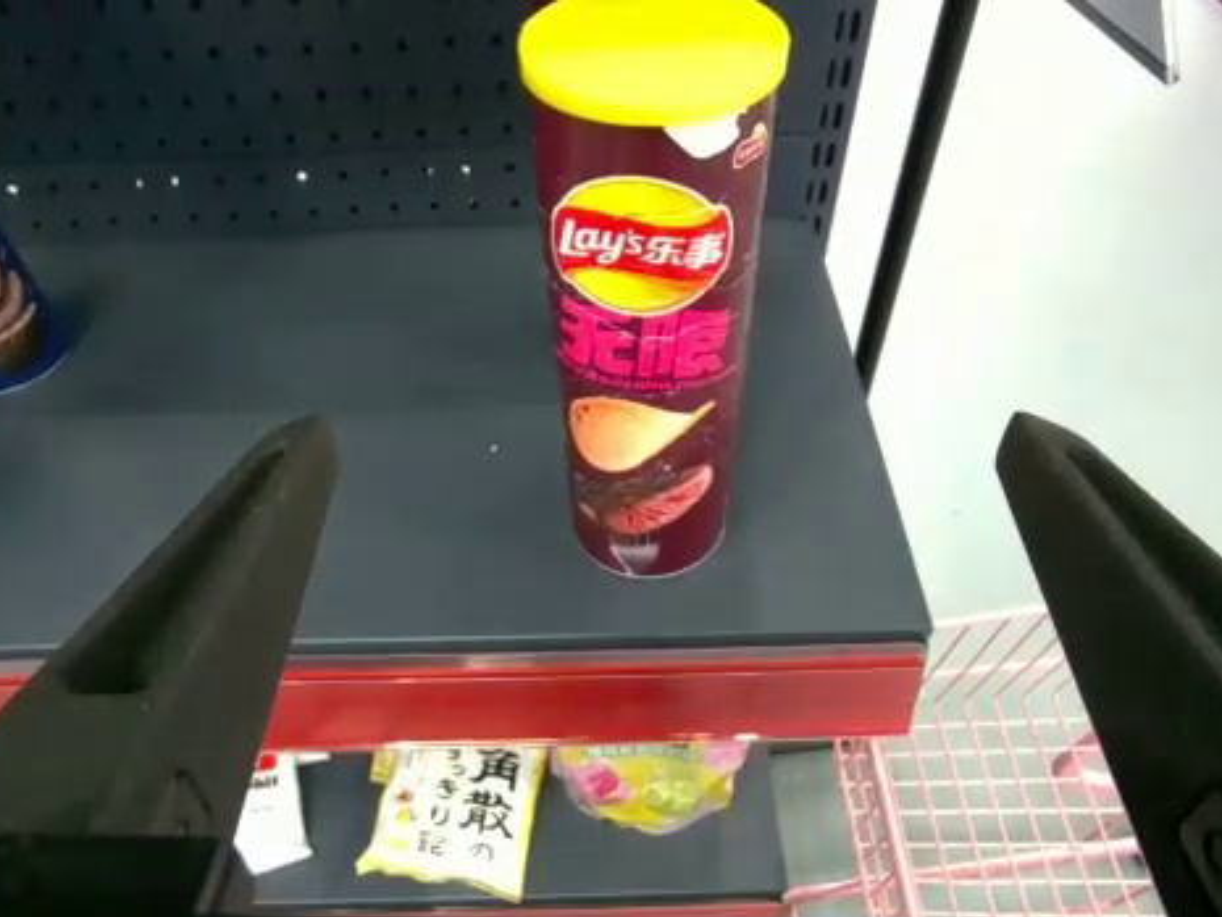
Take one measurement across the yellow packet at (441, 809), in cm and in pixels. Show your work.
Real size ~ 12.3 cm
Edges: (382, 799), (532, 826)
Size in the image = sqrt((532 - 382)**2 + (826 - 799)**2) = 152 px
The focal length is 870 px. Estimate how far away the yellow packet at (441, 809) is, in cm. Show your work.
Depth = focal length * real size / size in the image = 870 * 12.3 / 152 = 70.4 cm
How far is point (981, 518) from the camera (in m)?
1.570
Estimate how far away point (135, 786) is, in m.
0.072
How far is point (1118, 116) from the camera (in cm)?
230.0
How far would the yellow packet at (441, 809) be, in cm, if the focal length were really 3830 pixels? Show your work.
Depth = focal length * real size / size in the image = 3830 * 12.3 / 152 = 309.9 cm
